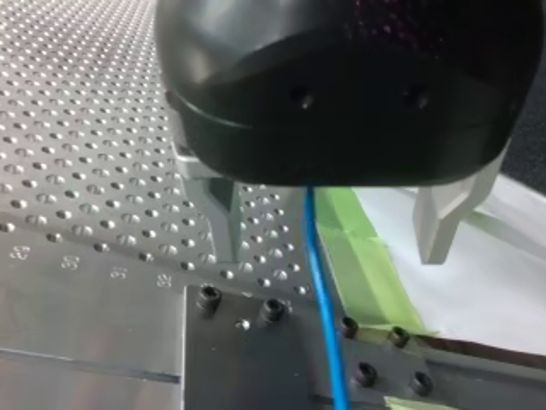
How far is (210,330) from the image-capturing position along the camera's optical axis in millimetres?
214

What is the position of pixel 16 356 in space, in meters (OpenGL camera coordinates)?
(-0.086, -0.051, -0.176)

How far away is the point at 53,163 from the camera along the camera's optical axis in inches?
11.41

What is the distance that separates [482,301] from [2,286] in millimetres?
280

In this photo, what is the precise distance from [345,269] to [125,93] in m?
0.232

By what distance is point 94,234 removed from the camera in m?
0.248

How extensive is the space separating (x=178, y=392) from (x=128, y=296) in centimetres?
5.2

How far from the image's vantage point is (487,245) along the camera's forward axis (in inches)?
17.77

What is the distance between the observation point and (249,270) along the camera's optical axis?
272 millimetres

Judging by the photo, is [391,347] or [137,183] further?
[137,183]

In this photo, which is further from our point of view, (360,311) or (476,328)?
(476,328)

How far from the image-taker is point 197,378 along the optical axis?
190 millimetres

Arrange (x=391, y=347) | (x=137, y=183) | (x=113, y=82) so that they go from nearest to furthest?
(x=391, y=347), (x=137, y=183), (x=113, y=82)

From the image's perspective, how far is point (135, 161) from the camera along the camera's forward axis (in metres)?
0.325

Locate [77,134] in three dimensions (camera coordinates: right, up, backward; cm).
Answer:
(-12.2, 4.4, -33.1)

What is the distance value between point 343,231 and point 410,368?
0.120 m

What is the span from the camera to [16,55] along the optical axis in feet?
1.314

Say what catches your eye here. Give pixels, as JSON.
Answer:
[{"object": "blue cable", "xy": [326, 325]}]
